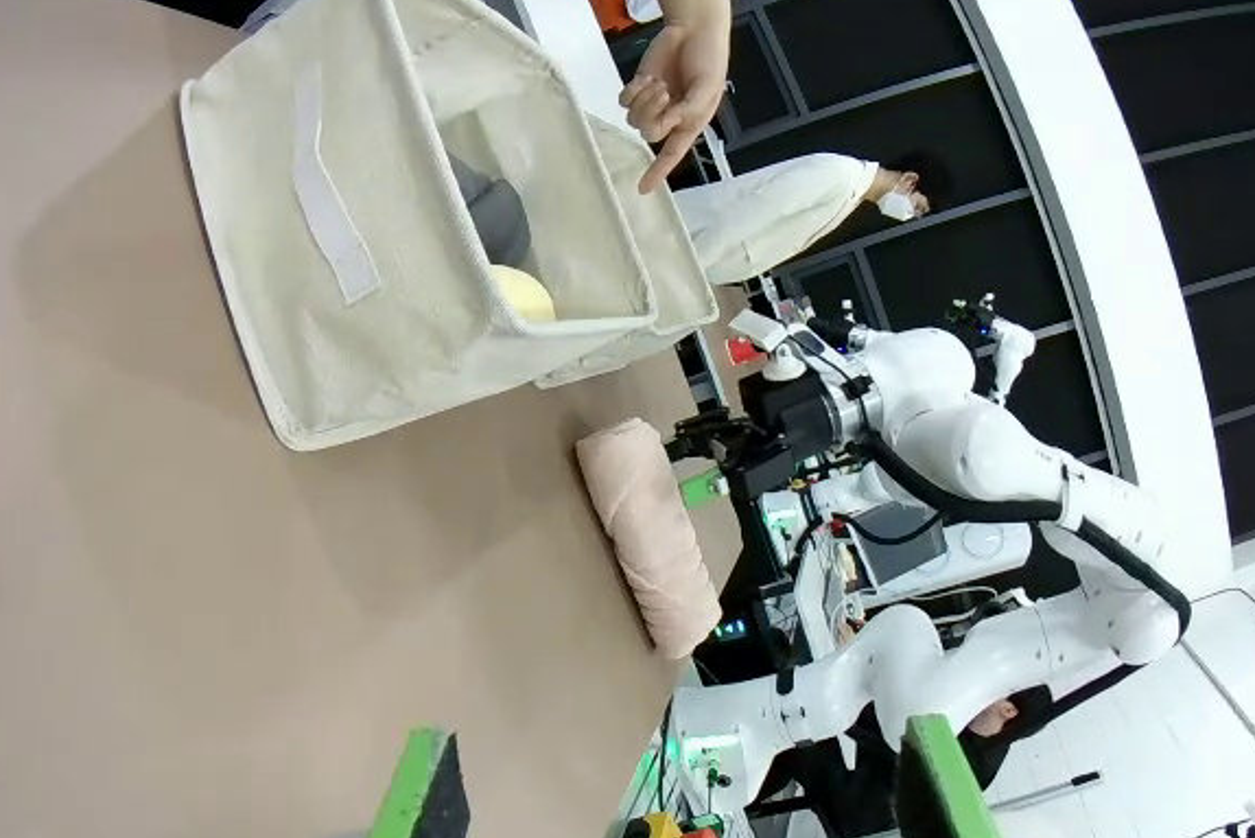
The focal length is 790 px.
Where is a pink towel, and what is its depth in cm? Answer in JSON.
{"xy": [652, 534], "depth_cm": 68.8}
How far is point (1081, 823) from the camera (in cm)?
270.5
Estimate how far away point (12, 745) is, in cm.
18.2
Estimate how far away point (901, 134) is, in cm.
389.9
